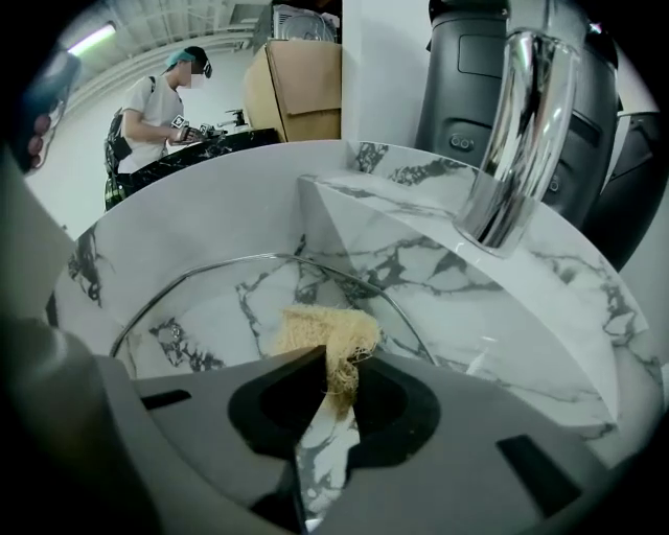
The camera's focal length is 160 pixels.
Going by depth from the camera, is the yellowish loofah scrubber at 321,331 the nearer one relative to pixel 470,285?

No.

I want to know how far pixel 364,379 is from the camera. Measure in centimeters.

Around 8.0 centimeters.

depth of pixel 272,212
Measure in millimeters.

Around 188 millimeters.

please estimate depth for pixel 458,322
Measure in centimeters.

Around 8.8 centimeters.

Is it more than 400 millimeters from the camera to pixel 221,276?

No.

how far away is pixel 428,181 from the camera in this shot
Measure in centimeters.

Around 13.2 centimeters.

